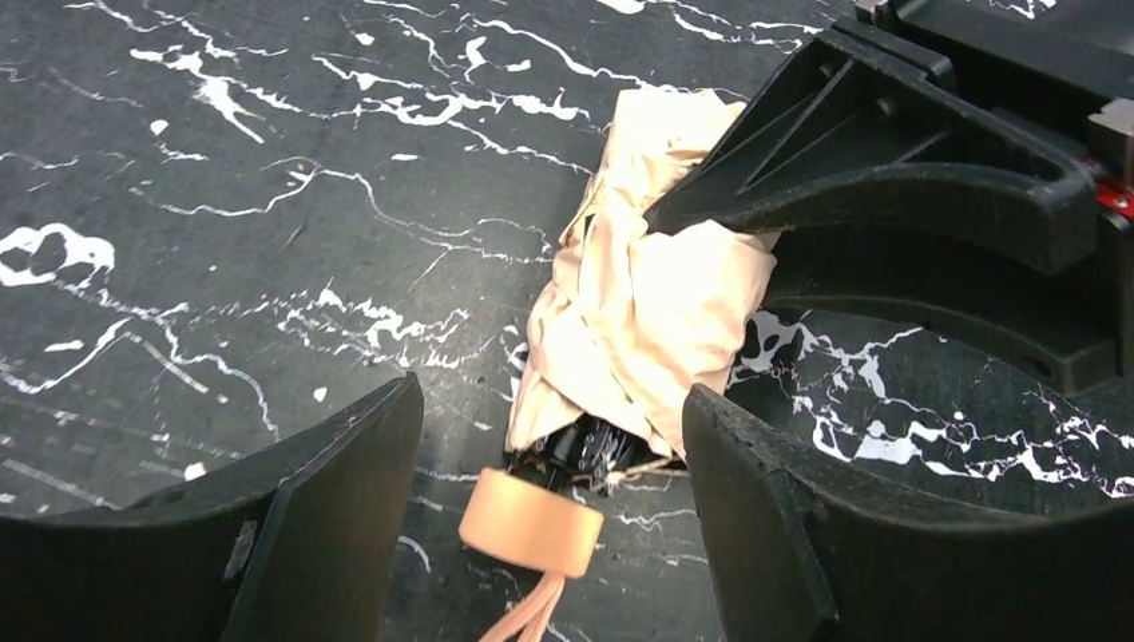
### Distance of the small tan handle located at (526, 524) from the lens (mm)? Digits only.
177

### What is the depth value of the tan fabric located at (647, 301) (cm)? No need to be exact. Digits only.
18

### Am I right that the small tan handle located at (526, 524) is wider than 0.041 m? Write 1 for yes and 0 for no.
0

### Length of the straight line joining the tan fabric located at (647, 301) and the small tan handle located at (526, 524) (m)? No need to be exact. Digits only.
0.08

